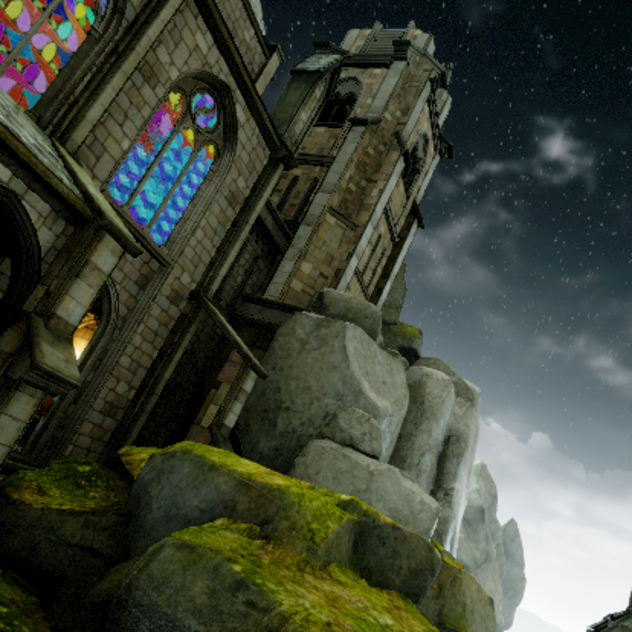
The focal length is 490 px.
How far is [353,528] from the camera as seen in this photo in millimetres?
7495

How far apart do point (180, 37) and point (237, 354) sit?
858cm

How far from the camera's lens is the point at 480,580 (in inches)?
2234

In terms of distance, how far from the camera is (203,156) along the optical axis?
18.6 m

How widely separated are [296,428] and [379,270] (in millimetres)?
11816

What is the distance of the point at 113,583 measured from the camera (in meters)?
6.55

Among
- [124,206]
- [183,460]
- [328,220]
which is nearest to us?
[183,460]

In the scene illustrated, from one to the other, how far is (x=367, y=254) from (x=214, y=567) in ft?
60.8

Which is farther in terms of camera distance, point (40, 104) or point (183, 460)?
point (40, 104)

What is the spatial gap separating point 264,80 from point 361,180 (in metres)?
5.50

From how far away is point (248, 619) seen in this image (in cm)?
468

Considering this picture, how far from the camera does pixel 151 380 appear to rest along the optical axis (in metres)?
15.0

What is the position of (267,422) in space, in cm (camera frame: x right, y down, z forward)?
(-151, 341, 1520)

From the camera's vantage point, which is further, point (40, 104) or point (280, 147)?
point (280, 147)

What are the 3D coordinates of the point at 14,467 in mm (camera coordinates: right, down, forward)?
(-7503, 3830, 12048)

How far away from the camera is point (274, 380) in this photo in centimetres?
1590

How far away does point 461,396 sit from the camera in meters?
23.3

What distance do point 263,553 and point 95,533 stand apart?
3.57 metres

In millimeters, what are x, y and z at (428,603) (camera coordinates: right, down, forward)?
(3553, 9114, 14238)

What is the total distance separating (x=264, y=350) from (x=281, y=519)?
1107 centimetres

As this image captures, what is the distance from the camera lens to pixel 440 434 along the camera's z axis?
1985cm

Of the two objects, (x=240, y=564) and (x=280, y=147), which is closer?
(x=240, y=564)

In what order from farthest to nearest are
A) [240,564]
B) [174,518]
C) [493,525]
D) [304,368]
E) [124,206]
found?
1. [493,525]
2. [304,368]
3. [124,206]
4. [174,518]
5. [240,564]
